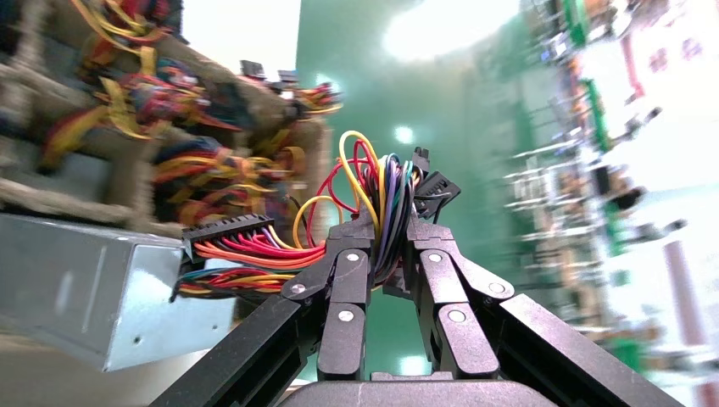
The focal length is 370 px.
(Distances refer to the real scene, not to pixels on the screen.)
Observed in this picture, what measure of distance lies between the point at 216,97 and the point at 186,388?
0.361 metres

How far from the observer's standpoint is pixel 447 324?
0.279ft

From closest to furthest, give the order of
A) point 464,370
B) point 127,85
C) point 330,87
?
point 464,370 → point 127,85 → point 330,87

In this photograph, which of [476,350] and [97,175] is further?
[97,175]

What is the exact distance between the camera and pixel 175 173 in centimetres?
33.1

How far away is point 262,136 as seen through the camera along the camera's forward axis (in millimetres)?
449

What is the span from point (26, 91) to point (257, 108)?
0.646 feet

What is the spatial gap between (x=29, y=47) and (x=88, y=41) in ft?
0.171

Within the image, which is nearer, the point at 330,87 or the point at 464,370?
the point at 464,370

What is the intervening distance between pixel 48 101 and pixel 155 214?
0.123 metres

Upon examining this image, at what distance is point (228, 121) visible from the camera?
0.393 meters

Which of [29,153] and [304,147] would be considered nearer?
[29,153]

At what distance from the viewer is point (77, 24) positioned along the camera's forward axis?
0.306 meters

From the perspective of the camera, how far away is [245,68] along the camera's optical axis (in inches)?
16.62

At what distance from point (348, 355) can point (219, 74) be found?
371 mm

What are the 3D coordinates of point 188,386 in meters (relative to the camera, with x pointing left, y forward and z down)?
(0.033, 0.071, 0.034)

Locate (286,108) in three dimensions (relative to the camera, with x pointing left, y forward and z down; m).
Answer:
(0.089, 0.434, -0.116)

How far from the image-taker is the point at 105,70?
0.328m

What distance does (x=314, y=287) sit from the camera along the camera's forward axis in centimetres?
10.1

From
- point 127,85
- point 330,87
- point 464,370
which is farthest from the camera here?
point 330,87

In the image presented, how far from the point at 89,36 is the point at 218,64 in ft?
0.349

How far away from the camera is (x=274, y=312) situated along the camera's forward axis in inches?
3.59

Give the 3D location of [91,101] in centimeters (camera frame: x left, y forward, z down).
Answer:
(22.5, 30.5, -8.9)
